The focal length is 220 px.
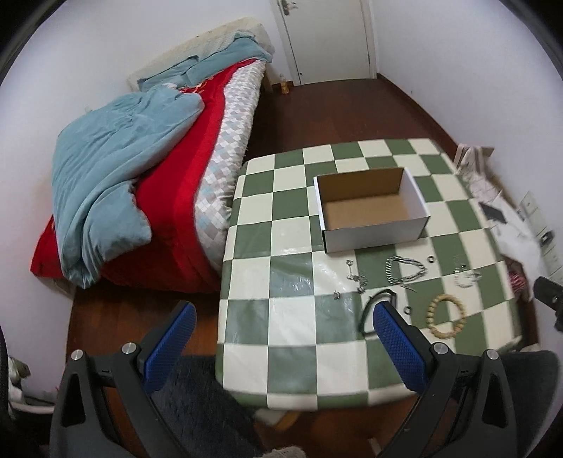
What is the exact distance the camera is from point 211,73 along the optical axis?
4.322 feet

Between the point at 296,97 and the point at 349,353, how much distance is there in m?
2.10

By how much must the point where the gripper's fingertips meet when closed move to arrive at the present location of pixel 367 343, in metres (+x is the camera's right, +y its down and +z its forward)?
(0.126, 0.121, 0.149)

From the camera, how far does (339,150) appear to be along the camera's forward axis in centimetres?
51.1

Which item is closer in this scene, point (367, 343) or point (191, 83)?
point (367, 343)

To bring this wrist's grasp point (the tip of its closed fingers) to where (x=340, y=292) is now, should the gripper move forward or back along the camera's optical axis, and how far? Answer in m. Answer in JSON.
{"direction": "forward", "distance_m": 0.202}

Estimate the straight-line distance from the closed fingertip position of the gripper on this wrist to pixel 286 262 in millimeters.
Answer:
253

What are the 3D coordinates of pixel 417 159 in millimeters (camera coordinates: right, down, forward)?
(337, -201, 441)

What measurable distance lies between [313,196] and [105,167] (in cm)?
62.2

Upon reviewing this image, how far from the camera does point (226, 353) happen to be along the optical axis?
316mm

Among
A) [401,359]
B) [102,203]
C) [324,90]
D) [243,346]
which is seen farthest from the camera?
[324,90]

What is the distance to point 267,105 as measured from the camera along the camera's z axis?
1748 mm

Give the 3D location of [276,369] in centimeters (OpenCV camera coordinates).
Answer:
(-1.0, 20.0, 28.9)

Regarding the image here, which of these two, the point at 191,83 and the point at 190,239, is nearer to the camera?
the point at 190,239

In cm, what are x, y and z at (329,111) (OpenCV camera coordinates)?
(36.2, -100.8, 146.7)

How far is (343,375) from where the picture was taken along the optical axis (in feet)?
0.86

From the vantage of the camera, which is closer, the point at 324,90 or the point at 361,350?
the point at 361,350

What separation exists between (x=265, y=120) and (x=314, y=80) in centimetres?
92.9

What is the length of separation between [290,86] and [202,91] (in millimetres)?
1226

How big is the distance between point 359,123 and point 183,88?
1.52 m

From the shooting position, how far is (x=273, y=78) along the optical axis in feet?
5.99

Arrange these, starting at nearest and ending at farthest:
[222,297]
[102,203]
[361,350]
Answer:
[361,350] < [222,297] < [102,203]

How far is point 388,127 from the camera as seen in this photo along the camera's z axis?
48.21 inches

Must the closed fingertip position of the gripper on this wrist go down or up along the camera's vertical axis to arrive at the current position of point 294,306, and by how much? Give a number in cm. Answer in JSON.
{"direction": "down", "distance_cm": 7.4}

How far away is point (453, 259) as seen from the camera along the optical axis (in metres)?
0.30

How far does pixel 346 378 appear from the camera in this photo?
258 mm

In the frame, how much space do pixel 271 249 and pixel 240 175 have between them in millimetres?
249
